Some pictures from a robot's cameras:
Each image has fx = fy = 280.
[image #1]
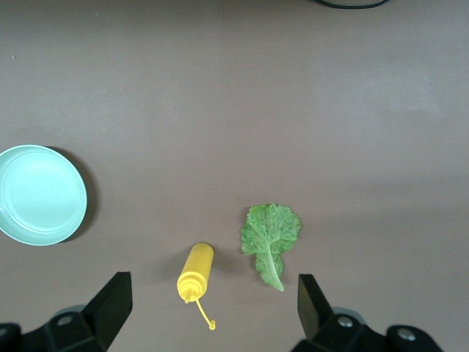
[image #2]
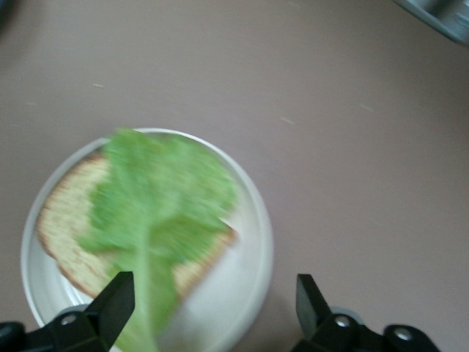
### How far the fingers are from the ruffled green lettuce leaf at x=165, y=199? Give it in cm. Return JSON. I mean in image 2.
{"estimate_cm": 8.4}

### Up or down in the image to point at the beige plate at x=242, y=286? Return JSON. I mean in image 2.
{"estimate": "down"}

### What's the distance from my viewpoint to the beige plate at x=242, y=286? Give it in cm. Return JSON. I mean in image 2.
{"estimate_cm": 23.9}

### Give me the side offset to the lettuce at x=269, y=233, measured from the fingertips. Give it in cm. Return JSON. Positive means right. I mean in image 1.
{"right_cm": 7.8}

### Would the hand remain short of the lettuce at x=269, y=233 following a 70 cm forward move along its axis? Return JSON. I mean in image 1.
{"estimate": false}

